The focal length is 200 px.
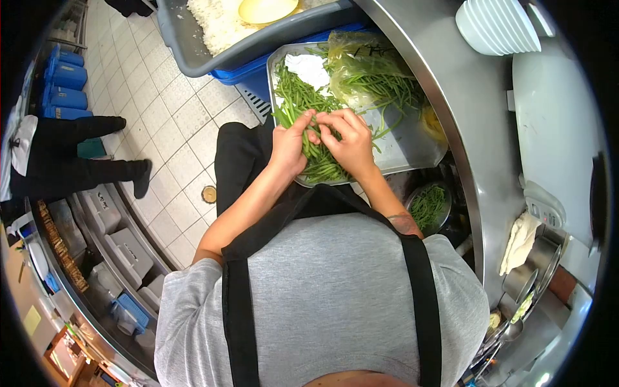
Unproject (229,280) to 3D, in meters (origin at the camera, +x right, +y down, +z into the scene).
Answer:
(-0.073, 0.079, 0.180)

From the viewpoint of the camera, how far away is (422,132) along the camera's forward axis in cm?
44.7

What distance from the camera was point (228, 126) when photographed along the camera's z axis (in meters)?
0.545

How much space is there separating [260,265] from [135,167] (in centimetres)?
129.6

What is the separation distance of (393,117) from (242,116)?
0.808m

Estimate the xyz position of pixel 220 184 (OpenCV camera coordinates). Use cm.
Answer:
(-22.4, -4.5, 51.7)

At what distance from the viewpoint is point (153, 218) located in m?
1.069

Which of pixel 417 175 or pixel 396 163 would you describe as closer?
pixel 396 163

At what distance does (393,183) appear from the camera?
1.111 m

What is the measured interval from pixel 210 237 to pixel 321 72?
0.418 m

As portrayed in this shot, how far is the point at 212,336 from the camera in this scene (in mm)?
136

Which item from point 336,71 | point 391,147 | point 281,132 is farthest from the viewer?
point 391,147

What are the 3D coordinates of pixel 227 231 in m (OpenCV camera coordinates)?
(-0.124, 0.050, 0.315)

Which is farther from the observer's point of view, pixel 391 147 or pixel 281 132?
pixel 391 147

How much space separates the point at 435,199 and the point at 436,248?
0.804 metres

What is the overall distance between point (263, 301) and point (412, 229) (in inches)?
12.50

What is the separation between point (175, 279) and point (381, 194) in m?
0.377

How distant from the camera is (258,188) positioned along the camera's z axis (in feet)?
1.020

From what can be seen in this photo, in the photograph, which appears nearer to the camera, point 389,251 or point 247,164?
point 389,251

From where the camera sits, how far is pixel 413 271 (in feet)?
0.571

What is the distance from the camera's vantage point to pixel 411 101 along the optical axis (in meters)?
0.417

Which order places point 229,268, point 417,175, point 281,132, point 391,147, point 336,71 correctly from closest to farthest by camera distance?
point 229,268 → point 281,132 → point 336,71 → point 391,147 → point 417,175

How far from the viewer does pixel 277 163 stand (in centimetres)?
30.5
